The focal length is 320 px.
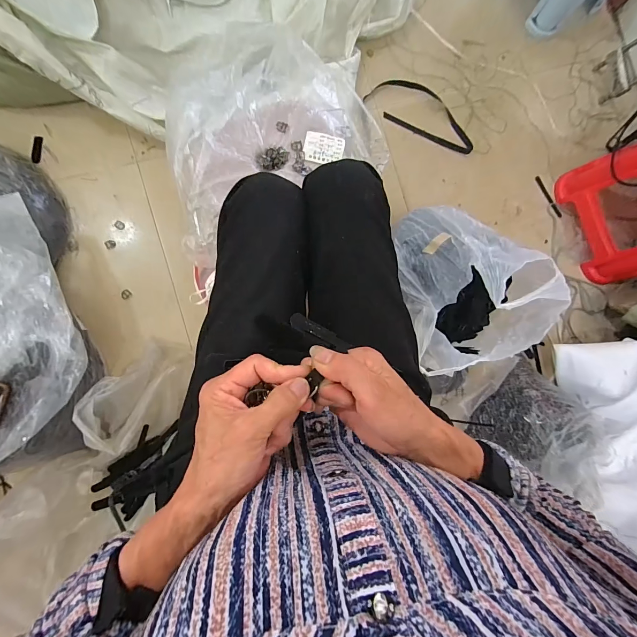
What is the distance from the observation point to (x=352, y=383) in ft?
0.751

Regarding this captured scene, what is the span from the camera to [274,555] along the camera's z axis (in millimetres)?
165

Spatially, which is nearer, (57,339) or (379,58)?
(57,339)

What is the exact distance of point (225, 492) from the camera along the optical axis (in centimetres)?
21.6

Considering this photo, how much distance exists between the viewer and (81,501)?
66.6cm

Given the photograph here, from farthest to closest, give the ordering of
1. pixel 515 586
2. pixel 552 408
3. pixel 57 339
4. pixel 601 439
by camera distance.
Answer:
pixel 552 408 > pixel 601 439 > pixel 57 339 > pixel 515 586

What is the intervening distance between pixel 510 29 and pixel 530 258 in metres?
0.783

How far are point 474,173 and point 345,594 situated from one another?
947mm

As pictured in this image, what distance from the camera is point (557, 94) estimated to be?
0.881 m

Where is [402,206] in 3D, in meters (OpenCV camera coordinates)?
(0.211, -0.282, 0.812)

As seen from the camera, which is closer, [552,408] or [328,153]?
[328,153]

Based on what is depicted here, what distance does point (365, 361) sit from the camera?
242mm

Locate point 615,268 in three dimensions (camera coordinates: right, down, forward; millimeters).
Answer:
(757, -127, 822)

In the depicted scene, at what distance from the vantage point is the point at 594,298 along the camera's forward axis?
2.847 ft

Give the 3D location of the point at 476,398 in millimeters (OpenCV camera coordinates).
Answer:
(357, 180, 728)

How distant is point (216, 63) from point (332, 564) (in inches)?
33.13

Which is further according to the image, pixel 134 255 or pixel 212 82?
pixel 134 255

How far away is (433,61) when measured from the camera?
860mm

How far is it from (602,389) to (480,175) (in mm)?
591

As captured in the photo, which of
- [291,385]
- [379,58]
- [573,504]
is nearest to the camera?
[291,385]

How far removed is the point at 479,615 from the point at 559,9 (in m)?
1.289

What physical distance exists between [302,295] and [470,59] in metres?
0.929

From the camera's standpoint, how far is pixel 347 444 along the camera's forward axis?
0.290m
